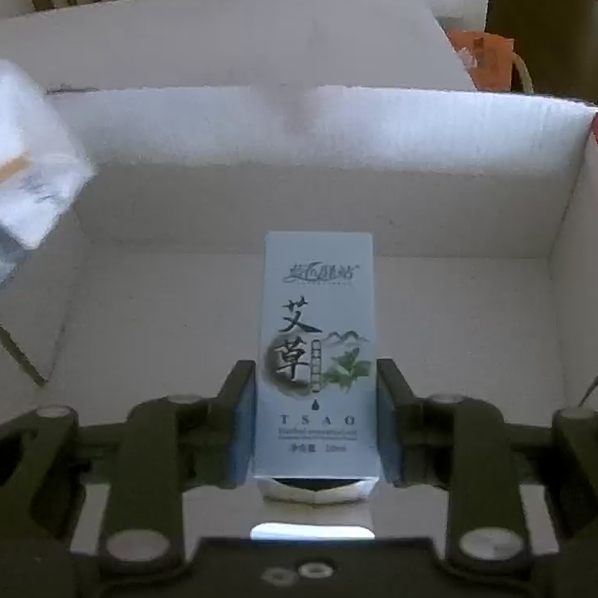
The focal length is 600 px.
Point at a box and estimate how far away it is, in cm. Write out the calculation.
Location: (314, 414)
Edge pixels: (256, 355), (373, 356)
Size in the image = sqrt((373 - 256)^2 + (356 - 355)^2) = 117 px
True size: about 2.7 cm
Distance from the camera = focal length * true size / size in the image = 600 * 2.7 / 117 = 13.8 cm
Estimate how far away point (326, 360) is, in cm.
13.4
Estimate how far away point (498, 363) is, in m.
0.28
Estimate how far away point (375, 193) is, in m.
0.30
